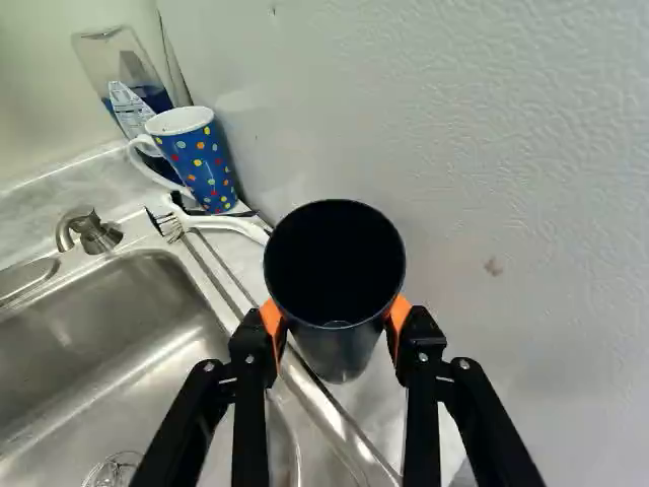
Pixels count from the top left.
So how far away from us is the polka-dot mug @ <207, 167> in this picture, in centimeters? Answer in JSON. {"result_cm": 34.8}
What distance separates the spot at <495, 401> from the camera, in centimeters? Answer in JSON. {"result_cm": 10.0}
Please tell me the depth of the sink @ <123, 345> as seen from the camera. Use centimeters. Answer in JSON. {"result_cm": 41.5}
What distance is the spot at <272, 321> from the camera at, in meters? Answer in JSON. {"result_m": 0.142}
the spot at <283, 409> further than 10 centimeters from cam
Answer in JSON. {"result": true}
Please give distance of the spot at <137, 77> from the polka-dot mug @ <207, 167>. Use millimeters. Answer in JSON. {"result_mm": 144}
